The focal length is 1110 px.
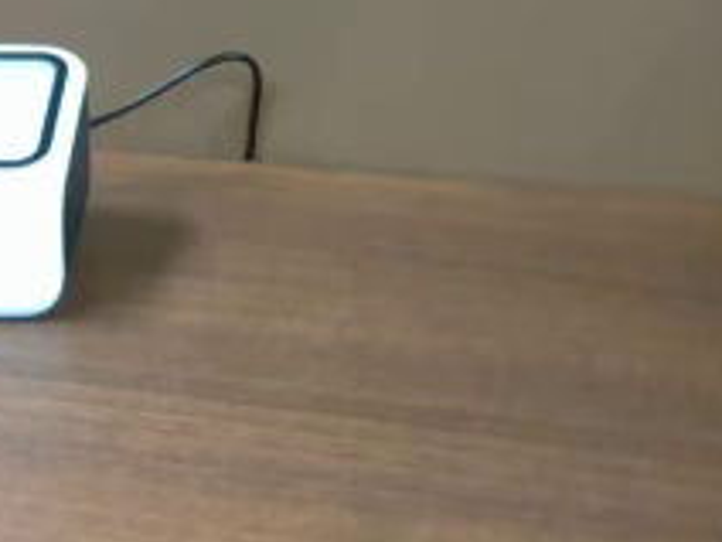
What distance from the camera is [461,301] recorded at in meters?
0.513

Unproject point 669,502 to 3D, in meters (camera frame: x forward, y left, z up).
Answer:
(0.397, -0.109, -0.081)

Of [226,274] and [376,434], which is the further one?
[226,274]

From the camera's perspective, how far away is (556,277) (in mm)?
536

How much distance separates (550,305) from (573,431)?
0.094 metres

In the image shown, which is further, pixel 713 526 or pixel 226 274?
pixel 226 274

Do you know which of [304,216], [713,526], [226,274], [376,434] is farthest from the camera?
[304,216]

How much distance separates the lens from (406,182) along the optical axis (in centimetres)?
62.5

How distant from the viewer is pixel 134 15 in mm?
613

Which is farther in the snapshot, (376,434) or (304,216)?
(304,216)

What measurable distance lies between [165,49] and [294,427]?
0.927ft

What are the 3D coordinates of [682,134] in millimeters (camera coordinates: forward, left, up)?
(608, -178, 76)

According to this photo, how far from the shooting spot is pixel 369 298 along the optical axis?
514 mm

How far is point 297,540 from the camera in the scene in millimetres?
374

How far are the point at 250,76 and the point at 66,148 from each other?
163 mm

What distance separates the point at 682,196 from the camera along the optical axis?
0.625 m

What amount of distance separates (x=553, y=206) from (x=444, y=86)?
8.9 cm

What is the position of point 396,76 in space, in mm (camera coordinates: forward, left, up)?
(612, -20, 109)

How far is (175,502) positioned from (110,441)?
44mm

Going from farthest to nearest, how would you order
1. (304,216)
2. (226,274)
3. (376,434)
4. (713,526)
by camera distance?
(304,216) → (226,274) → (376,434) → (713,526)

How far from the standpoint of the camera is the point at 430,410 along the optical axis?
0.441 m

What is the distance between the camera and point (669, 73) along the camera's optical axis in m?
0.590

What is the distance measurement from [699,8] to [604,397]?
23.6 centimetres
